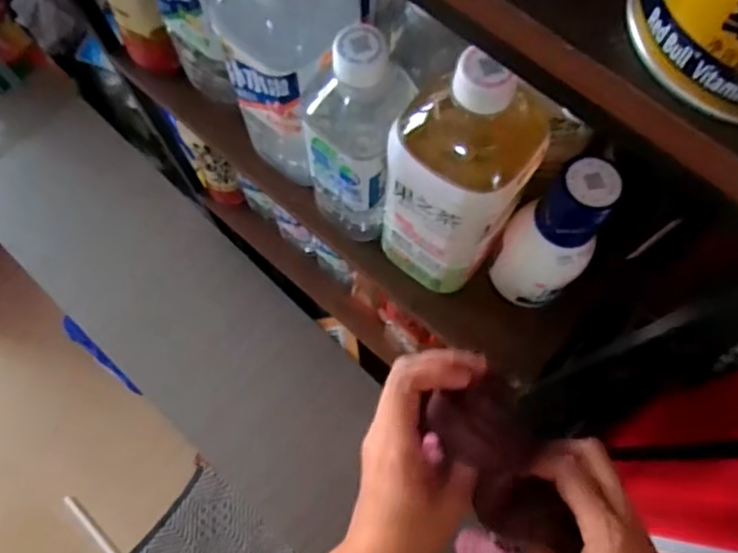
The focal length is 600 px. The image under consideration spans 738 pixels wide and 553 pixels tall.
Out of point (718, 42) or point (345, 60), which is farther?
point (345, 60)

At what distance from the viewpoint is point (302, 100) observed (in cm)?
38.1

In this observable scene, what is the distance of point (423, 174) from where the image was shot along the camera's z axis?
1.096 feet

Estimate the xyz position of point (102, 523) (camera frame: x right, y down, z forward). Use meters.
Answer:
(-0.579, 0.538, 1.306)

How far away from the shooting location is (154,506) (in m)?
1.305

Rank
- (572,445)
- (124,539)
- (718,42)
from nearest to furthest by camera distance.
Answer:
(718,42) < (572,445) < (124,539)

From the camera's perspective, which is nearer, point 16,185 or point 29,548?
point 16,185

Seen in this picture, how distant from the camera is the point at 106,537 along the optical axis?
1.296m

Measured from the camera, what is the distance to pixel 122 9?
47.4 centimetres

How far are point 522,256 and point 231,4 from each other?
24.7 centimetres

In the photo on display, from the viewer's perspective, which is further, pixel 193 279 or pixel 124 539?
pixel 124 539

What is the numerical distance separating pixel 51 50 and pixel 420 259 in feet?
2.990

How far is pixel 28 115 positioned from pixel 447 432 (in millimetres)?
972

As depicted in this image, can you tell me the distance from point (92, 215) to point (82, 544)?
30.49 inches

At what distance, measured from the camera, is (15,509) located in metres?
1.339

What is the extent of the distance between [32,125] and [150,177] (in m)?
0.233

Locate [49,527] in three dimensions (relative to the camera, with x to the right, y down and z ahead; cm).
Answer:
(-69.9, 55.0, 131.4)

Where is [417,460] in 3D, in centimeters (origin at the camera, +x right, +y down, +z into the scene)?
(2.9, 10.8, 35.2)

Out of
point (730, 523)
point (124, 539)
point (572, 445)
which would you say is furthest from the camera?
point (124, 539)

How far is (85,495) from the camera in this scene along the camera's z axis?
1315 mm

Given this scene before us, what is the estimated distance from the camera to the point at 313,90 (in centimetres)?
37.8

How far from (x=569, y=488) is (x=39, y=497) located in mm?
1341

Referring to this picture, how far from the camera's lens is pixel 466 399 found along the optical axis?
36.9 cm
